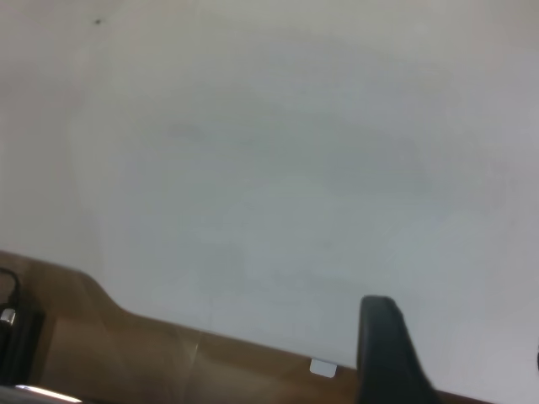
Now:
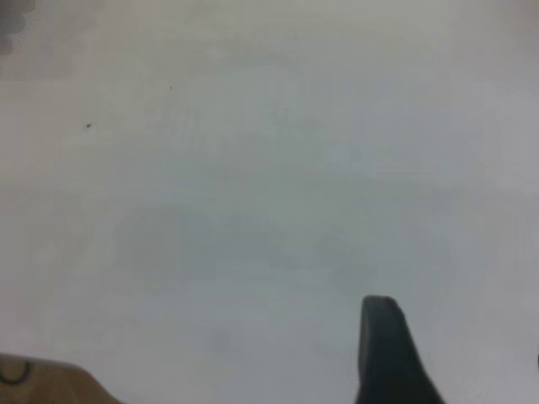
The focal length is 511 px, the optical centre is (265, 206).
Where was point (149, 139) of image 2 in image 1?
[163, 46]
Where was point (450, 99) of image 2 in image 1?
[484, 36]
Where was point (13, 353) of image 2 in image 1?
[23, 255]
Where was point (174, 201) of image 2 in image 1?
[186, 119]
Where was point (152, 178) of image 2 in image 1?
[165, 90]
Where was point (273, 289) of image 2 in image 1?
[276, 220]
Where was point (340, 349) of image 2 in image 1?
[334, 284]
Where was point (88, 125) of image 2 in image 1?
[97, 21]
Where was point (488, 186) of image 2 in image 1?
[504, 136]
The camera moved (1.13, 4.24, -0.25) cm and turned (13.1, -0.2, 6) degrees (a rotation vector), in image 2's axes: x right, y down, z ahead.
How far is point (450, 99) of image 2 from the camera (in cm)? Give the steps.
Match in image 1: (484, 36)
Lens distortion: small
With the camera's turn undone = (484, 36) rotated by (-13.1, 0.2, -6) degrees = (463, 138)
Disparity in y = 138 − 99 = 39 px
Pixels from centre = 138 − 206 = -68 px
Depth = (focal length × move down − pixels from centre × move ahead) ÷ disparity = (511 × 4.24 − (-68) × (-0.25)) ÷ 39 = (2166.64 − 17) ÷ 39 = 2149.64 ÷ 39 = 55.1 cm
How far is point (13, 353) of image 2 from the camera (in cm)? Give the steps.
Match in image 1: (23, 255)
Lens distortion: small
With the camera's turn undone = (23, 255) rotated by (-13.1, 0.2, -6) degrees = (25, 404)
Disparity in y = 404 − 353 = 51 px
Pixels from centre = 404 − 206 = 198 px
Depth = (focal length × move down − pixels from centre × move ahead) ÷ disparity = (511 × 4.24 − 198 × (-0.25)) ÷ 51 = (2166.64 − (-49.5)) ÷ 51 = 2216.14 ÷ 51 = 43.5 cm
